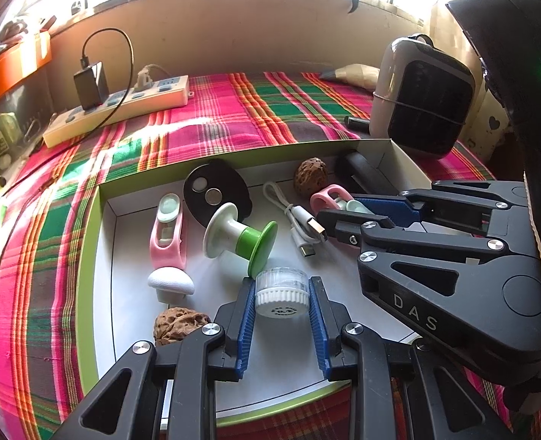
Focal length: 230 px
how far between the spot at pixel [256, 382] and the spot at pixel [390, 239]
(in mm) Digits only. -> 93
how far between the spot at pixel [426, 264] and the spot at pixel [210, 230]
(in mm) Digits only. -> 98
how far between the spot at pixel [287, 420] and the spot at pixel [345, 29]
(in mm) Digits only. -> 618
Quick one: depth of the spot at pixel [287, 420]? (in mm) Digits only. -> 84
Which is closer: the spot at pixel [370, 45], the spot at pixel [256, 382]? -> spot at pixel [256, 382]
